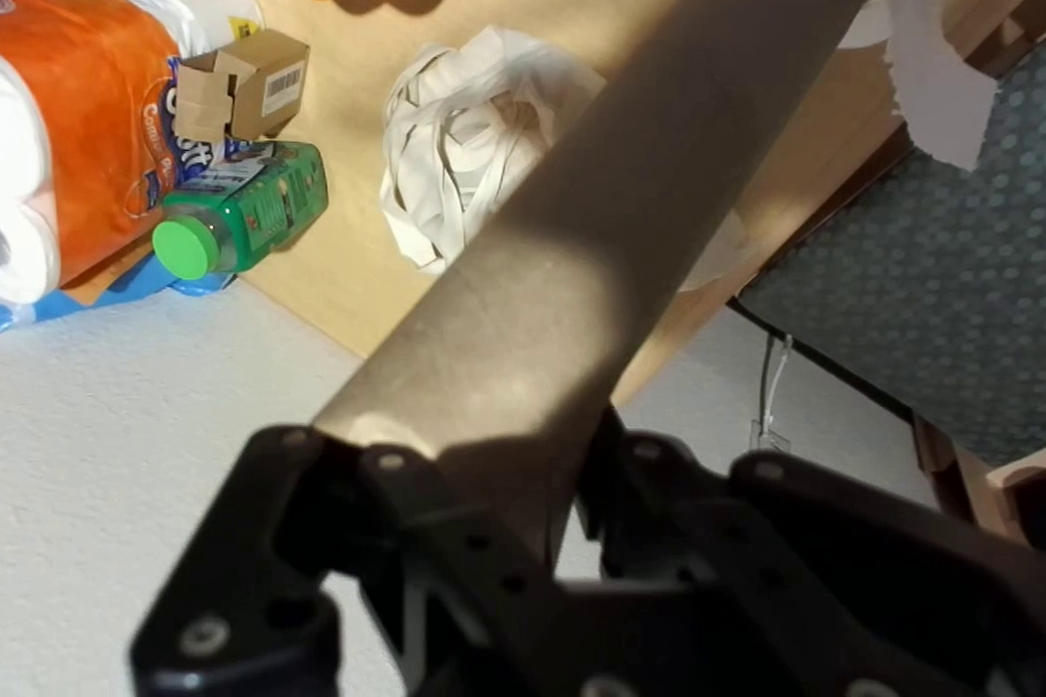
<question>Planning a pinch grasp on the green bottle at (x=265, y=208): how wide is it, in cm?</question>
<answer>10 centimeters.</answer>
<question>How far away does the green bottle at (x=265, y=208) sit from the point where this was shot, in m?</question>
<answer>0.70 meters.</answer>
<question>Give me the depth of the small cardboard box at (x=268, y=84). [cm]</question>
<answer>69 centimeters.</answer>
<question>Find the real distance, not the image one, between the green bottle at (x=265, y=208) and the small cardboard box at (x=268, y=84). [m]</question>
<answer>0.11 meters.</answer>
